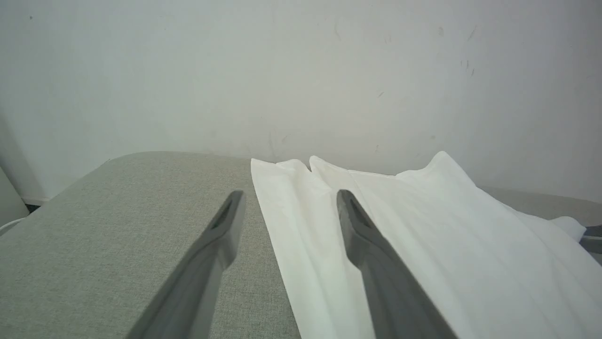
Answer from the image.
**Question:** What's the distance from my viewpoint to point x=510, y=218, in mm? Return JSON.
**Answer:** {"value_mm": 305}

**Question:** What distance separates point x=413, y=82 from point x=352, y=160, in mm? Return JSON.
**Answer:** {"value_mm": 221}

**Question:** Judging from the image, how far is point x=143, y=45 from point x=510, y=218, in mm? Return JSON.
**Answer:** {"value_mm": 707}

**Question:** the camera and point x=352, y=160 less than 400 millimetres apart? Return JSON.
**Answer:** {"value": false}

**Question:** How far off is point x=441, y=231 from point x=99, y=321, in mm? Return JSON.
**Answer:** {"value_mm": 373}

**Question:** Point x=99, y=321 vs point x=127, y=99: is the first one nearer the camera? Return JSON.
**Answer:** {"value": true}

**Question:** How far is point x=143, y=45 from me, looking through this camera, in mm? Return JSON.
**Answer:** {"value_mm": 465}

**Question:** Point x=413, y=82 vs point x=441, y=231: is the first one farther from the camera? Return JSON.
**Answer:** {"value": true}

